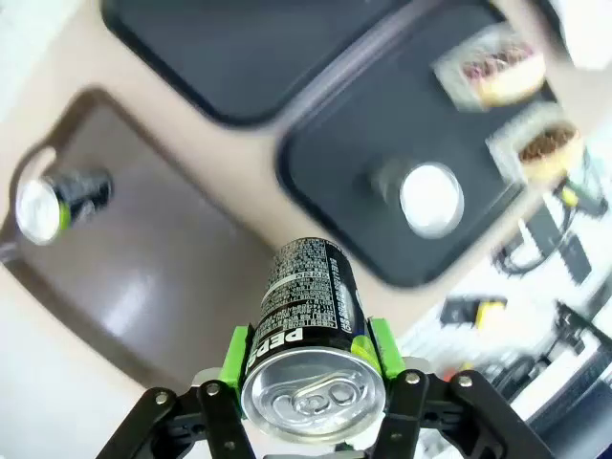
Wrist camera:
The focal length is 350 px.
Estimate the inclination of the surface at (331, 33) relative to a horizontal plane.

0°

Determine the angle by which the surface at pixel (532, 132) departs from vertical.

9°

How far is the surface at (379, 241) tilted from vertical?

89°

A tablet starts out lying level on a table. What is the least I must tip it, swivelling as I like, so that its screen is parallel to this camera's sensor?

20°

